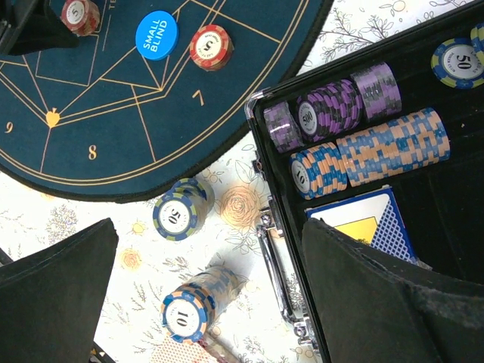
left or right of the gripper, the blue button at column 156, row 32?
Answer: Left.
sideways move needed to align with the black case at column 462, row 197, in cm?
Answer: Right by 18.6 cm.
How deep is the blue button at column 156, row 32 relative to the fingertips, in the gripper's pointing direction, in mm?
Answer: Approximately 259 mm.
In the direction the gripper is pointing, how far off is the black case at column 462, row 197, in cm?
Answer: Approximately 6.4 cm.
